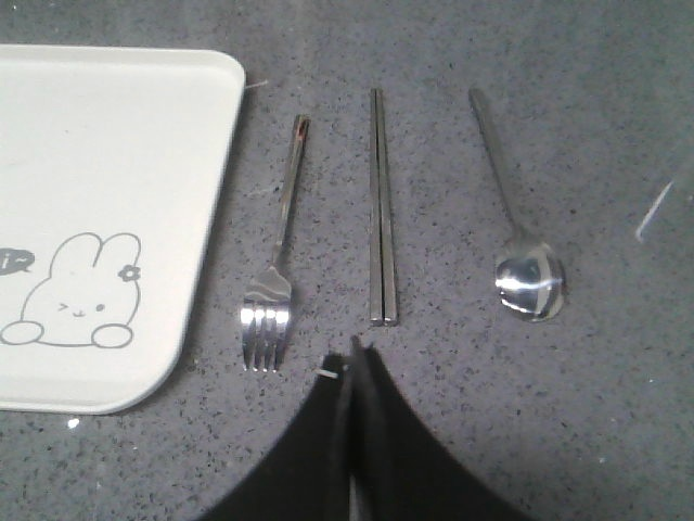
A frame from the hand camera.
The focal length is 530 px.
**Question:** Figure out the distance from the fingertips to the white plate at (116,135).
**Answer:** 30.4 centimeters.

**Question:** Distance, please: fingertips to the spoon.
**Answer:** 20.0 centimeters.

**Question:** left or right for the fork
**Answer:** Left.

**Question:** Is the fork beyond where the jaws end up after a 26 centimeters advance along their pointing direction? Answer yes or no.
**Answer:** No.

